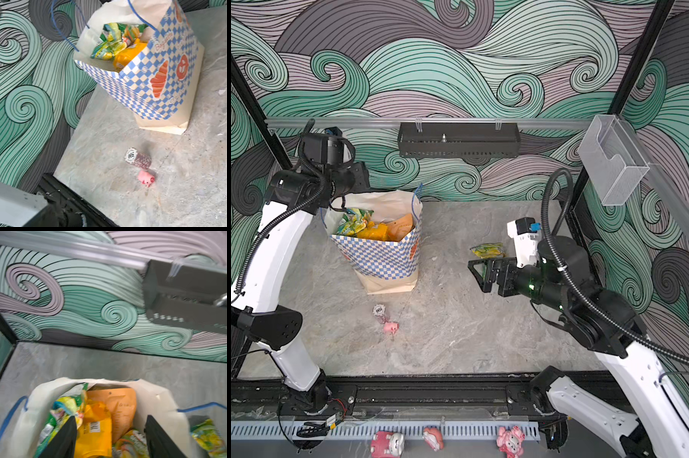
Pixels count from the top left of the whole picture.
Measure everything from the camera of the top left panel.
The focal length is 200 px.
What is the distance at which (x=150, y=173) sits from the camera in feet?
1.753

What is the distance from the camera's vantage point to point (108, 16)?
0.539 metres

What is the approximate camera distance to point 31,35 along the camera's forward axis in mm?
769

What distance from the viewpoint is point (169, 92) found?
40.2 cm

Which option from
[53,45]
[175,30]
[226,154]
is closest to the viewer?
[175,30]

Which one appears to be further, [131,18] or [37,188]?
[37,188]

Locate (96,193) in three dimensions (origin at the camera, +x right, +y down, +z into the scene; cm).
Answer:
(-4.4, 22.9, 64.0)

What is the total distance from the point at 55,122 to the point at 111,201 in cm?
42.1

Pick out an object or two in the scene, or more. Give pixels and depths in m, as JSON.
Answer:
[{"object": "pink pig", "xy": [147, 177], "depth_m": 0.506}, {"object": "small bottle", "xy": [138, 158], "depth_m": 0.512}]

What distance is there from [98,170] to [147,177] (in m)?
0.212

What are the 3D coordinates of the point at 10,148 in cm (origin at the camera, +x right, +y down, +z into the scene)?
(-35.1, 11.2, 79.3)

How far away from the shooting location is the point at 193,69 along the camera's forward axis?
458 mm

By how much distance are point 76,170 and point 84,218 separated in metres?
0.176

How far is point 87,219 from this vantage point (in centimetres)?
60.6

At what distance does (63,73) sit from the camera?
0.862 meters

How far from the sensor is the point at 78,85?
91.5 centimetres

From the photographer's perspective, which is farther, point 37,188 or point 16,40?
point 37,188

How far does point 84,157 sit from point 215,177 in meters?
0.467
